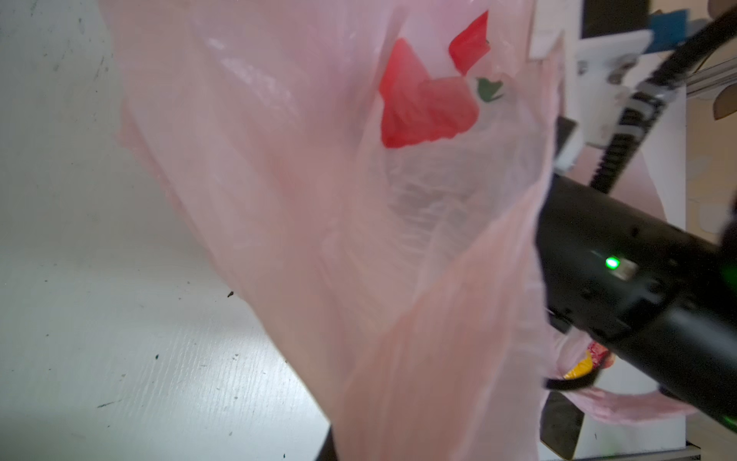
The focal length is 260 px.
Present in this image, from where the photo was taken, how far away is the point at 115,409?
0.172 meters

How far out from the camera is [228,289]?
0.663 feet

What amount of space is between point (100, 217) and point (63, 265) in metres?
0.035

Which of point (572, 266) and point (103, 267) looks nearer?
point (572, 266)

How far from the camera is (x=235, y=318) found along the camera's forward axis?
0.665 ft

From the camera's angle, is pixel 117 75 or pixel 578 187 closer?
pixel 578 187

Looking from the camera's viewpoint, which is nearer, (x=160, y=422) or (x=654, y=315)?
(x=654, y=315)

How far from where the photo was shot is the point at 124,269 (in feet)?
0.586

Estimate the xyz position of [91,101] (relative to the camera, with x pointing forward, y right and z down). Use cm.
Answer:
(17.8, -19.2, -8.4)

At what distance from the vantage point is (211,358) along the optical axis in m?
0.195

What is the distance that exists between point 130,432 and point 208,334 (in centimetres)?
7.1

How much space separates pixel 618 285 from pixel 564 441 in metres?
0.352

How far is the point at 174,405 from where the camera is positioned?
0.605ft

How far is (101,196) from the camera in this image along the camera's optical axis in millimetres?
177

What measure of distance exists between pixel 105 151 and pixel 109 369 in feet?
0.458

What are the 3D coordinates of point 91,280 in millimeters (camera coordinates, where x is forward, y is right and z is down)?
(172, -186, 31)

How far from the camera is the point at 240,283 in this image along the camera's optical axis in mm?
195

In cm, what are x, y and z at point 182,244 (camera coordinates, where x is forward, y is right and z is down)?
(19.3, -13.9, 1.0)

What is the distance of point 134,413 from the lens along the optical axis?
17.6 cm

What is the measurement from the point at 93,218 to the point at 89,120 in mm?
64

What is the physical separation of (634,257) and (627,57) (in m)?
0.081
